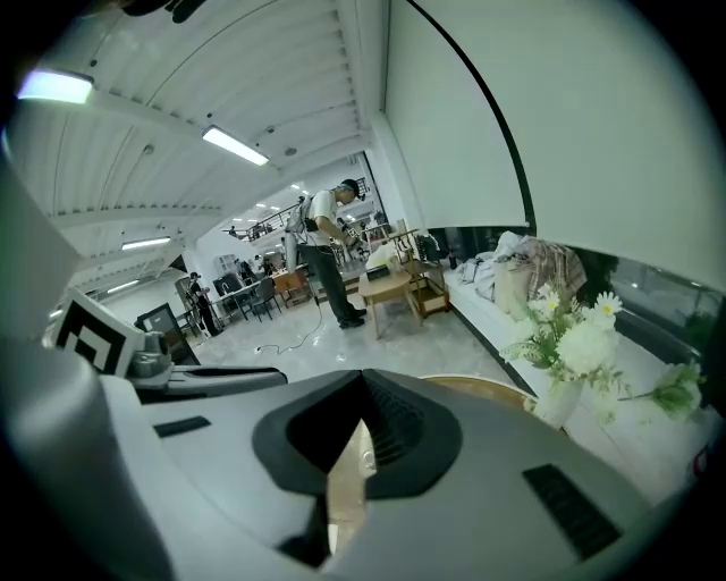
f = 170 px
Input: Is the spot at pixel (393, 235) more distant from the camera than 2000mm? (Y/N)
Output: Y
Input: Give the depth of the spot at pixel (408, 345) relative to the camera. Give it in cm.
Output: 133.7cm
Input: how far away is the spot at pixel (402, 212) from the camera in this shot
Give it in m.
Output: 2.420m
